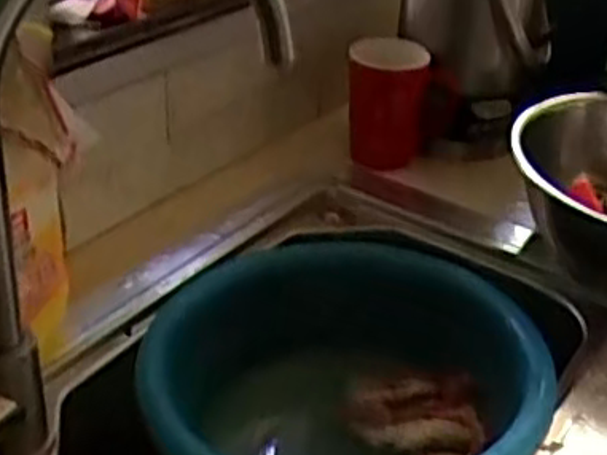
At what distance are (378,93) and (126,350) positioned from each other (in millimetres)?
389

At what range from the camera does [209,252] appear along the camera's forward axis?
854 millimetres

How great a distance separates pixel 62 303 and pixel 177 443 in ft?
0.506

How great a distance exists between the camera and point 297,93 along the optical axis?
41.30 inches

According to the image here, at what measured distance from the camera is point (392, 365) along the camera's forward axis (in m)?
0.822

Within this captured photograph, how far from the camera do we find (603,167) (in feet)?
3.106

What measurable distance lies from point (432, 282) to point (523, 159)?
131 mm

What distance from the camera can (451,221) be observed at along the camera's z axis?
0.907 m

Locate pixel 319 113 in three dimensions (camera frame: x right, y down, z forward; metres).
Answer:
(0.018, -0.130, 1.075)

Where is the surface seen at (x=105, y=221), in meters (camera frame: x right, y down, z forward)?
(-0.177, -0.005, 0.861)

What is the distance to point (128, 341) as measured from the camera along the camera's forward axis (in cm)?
74.5

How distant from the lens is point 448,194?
3.119 feet

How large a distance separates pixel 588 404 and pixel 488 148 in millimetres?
355

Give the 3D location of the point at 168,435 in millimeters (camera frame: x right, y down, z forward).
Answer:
(-91, 140, 647)

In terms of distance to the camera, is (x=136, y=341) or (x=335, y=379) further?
(x=335, y=379)

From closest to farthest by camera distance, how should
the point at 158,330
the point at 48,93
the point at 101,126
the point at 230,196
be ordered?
the point at 48,93
the point at 158,330
the point at 101,126
the point at 230,196

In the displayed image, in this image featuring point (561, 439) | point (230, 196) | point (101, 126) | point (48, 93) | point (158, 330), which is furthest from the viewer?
point (230, 196)

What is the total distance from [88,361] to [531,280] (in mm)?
392

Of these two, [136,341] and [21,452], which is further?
[136,341]

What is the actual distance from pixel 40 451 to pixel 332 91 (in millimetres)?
558

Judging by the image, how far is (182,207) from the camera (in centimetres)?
88.5

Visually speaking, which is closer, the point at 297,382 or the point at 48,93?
the point at 48,93

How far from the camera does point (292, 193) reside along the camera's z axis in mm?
933
